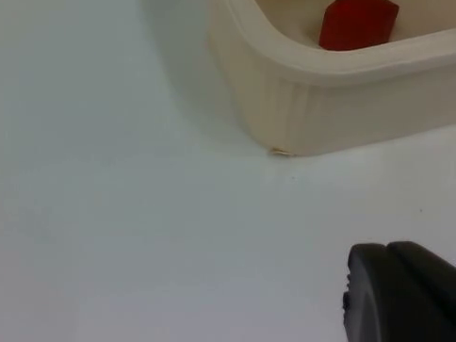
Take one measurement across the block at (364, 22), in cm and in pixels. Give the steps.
True size ~ 6.5 cm
Opposite edges: (325, 12), (392, 30)
Size in the image = sqrt((392 - 325)**2 + (30 - 12)**2) = 69 px
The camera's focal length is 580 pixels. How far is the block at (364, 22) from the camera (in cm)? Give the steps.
Distance from the camera = focal length * true size / size in the image = 580 * 6.5 / 69 = 54.6 cm
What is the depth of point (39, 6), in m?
0.647
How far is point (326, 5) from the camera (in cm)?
62.0
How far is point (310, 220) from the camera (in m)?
0.473
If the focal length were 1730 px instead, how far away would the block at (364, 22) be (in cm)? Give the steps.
Distance from the camera = focal length * true size / size in the image = 1730 * 6.5 / 69 = 163.0 cm
